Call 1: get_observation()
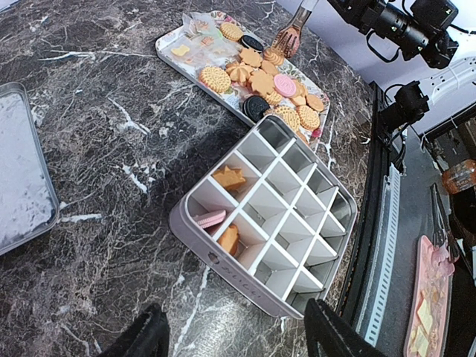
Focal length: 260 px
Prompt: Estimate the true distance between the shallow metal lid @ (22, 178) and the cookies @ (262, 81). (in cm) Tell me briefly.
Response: Just about 34.4 cm.

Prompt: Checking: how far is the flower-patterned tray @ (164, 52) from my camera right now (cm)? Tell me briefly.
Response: Somewhere near 32.7 cm.

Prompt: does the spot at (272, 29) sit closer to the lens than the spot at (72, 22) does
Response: no

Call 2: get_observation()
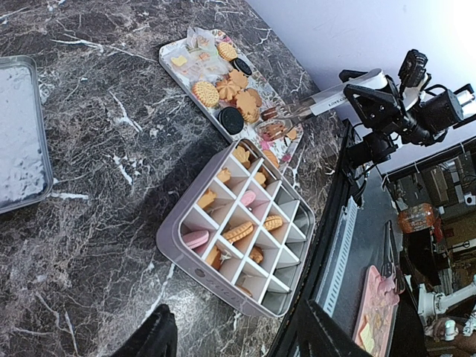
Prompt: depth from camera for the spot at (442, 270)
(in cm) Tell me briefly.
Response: Maybe 266.4 cm.

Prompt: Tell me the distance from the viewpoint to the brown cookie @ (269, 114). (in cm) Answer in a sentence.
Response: It's about 45.7 cm away.

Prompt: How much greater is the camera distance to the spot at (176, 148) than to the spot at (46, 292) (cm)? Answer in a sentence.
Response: The gap is 15.6 cm.

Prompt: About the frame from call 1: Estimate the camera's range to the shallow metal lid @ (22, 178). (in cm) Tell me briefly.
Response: Around 19.5 cm.

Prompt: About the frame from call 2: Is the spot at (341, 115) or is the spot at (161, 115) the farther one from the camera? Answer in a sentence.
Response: The spot at (341, 115), it's more distant.

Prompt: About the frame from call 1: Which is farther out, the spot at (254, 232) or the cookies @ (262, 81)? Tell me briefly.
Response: The cookies @ (262, 81).

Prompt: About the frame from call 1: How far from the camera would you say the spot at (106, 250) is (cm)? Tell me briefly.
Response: Approximately 21.7 cm.

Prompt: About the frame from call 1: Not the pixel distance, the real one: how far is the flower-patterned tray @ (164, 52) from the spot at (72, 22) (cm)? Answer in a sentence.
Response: They're about 16.4 cm apart.

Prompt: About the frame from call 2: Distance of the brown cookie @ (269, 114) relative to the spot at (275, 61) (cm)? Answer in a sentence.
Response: I'd say 26.3 cm.

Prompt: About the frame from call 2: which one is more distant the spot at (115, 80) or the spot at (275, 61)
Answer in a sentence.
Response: I think the spot at (275, 61).

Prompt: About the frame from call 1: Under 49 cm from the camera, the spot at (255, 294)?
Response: yes

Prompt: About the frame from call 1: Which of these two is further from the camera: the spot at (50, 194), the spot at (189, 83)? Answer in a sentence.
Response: The spot at (189, 83) is more distant.

